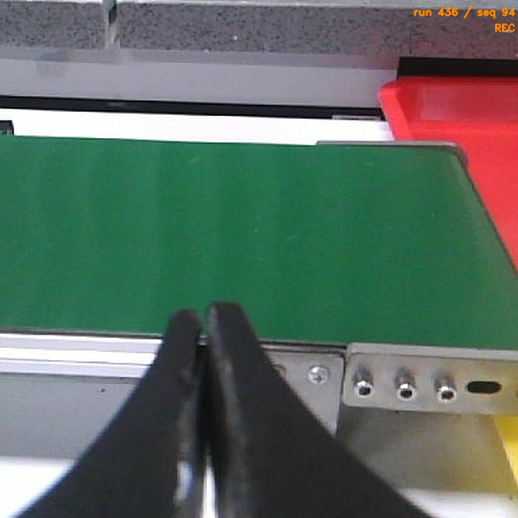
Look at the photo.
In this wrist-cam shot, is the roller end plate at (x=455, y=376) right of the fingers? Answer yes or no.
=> yes
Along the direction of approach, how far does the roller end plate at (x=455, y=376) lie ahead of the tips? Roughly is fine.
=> 104 millimetres
